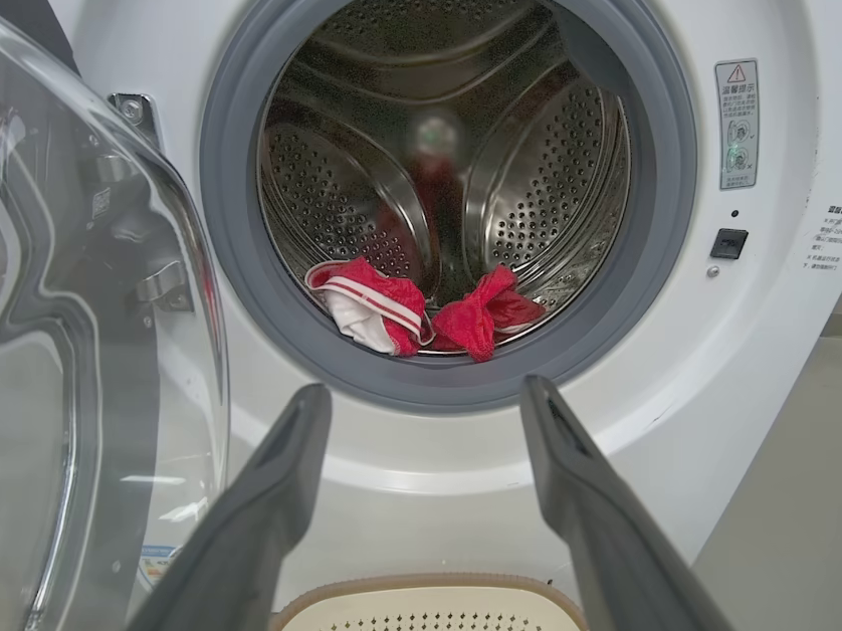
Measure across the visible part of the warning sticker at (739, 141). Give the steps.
Real span: about 7.8 cm
Opposite edges: (736, 61), (742, 187)
Span in the image = sqrt((742 - 736)^2 + (187 - 61)^2) = 126 px
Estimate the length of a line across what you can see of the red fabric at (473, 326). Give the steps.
Real span: about 7.9 cm
Opposite edges: (447, 349), (516, 292)
Span in the image = sqrt((516 - 447)^2 + (349 - 292)^2) = 89 px
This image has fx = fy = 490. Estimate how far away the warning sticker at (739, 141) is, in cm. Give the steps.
Depth = focal length * real span / span in the image = 490 * 7.8 / 126 = 30.3 cm
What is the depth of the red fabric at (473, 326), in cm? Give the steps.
Depth = focal length * real span / span in the image = 490 * 7.9 / 89 = 43.5 cm
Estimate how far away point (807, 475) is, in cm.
76.8
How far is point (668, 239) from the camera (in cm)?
33.2
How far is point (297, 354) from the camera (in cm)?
35.7
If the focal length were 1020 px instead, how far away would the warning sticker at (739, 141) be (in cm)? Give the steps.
Depth = focal length * real span / span in the image = 1020 * 7.8 / 126 = 63.1 cm
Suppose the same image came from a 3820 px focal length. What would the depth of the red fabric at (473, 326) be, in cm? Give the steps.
Depth = focal length * real span / span in the image = 3820 * 7.9 / 89 = 339.1 cm
